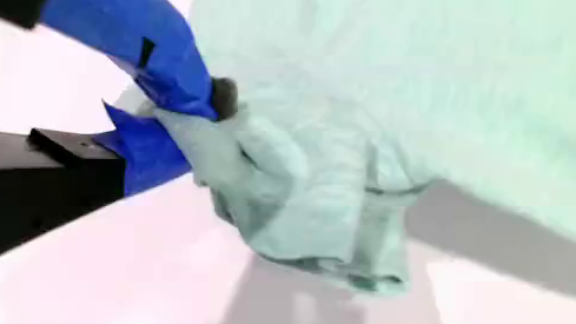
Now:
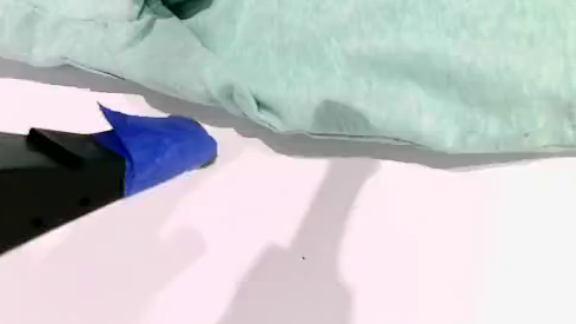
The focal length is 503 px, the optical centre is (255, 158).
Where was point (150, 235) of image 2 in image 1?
out of view
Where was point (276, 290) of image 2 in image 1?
out of view
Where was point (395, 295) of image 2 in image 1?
out of view
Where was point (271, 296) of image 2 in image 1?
out of view
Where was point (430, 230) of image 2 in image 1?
out of view
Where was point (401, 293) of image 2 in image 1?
out of view
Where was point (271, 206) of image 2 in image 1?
out of view
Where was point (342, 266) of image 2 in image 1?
out of view
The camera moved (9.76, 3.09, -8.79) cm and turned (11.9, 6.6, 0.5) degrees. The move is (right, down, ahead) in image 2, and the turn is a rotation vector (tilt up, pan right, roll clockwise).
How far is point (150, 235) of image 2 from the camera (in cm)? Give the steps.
In image 1: out of view, so can't triangulate
Estimated depth: about 18.3 cm
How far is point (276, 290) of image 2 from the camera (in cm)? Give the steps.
In image 1: out of view, so can't triangulate
Estimated depth: about 15.3 cm
